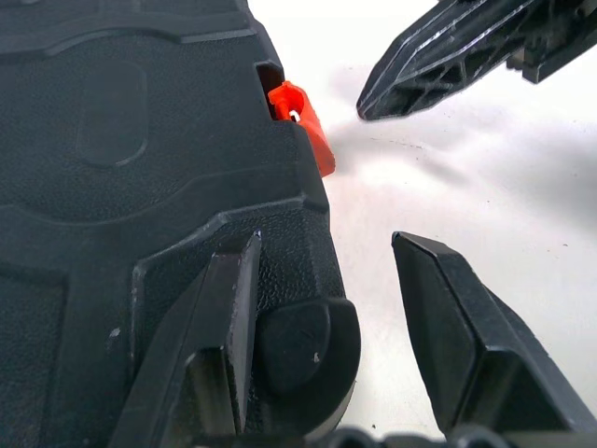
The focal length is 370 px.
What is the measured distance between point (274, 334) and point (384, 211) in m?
0.113

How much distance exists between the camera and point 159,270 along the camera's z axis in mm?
91

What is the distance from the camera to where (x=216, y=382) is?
0.200ft

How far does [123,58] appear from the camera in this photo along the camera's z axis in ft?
0.440

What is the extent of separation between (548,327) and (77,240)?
0.173m

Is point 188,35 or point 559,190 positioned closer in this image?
point 188,35

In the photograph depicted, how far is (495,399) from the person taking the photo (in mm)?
61

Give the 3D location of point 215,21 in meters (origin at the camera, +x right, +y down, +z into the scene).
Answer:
(-0.034, -0.085, 0.151)

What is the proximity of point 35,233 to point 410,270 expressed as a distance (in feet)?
0.310

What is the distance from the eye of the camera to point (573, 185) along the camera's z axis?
197mm

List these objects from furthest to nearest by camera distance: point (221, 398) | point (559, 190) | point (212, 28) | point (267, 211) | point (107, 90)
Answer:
1. point (559, 190)
2. point (212, 28)
3. point (107, 90)
4. point (267, 211)
5. point (221, 398)

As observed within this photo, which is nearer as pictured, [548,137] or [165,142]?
[165,142]

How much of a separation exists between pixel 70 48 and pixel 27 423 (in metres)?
0.125

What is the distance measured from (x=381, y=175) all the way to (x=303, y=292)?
11.5 centimetres

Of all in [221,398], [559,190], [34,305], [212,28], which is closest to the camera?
[221,398]

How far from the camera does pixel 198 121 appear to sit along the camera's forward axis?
0.120 meters

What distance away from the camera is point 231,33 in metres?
0.147

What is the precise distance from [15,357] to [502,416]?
0.108m

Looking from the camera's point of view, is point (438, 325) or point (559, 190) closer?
point (438, 325)

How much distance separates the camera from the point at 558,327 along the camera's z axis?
0.150 m

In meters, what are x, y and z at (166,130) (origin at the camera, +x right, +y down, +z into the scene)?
(-0.042, -0.031, 0.118)

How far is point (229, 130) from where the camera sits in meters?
0.118

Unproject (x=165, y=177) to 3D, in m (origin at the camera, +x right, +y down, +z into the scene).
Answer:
(-0.038, -0.014, 0.107)
